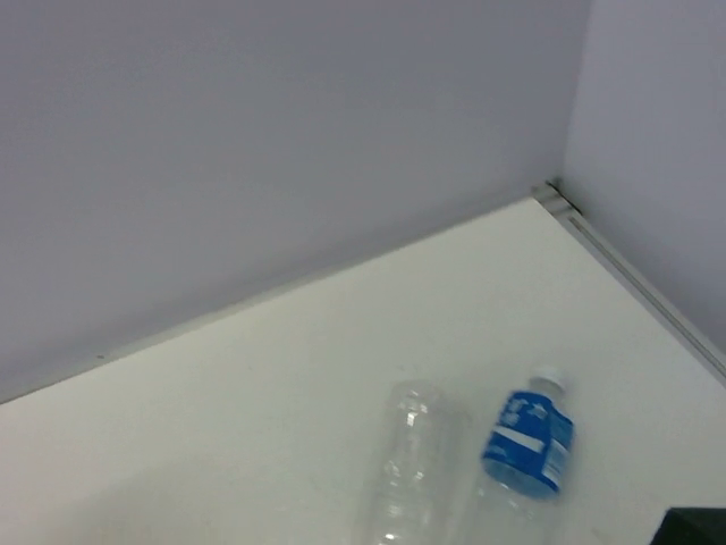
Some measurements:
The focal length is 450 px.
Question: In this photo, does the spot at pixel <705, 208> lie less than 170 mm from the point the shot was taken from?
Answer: No

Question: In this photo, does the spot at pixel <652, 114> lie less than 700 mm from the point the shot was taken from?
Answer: Yes

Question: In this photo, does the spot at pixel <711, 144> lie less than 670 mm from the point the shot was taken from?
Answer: Yes

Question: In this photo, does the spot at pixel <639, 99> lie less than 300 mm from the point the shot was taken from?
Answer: No

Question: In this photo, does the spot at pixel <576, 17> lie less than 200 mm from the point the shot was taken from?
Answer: No

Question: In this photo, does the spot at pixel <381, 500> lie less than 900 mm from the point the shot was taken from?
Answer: Yes

